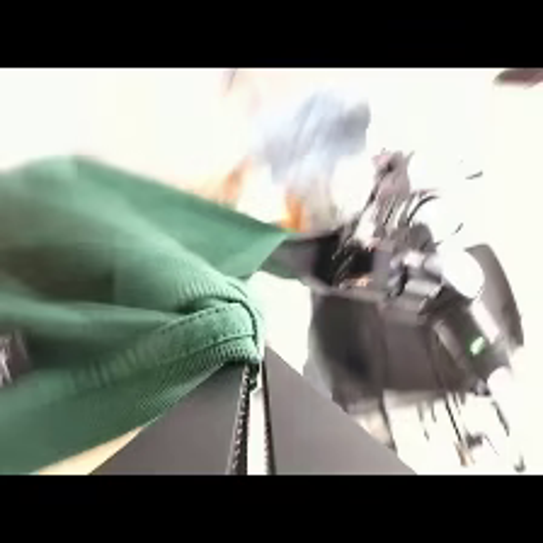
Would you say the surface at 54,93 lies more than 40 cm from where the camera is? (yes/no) Yes
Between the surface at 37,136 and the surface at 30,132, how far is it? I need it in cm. It comes to 1 cm.
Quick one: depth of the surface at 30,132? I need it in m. About 0.58 m from the camera.
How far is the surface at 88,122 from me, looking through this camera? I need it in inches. Close to 27 in.
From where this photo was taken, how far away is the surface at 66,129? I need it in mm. I'd estimate 640 mm.
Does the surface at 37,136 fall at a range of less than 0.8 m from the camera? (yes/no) Yes
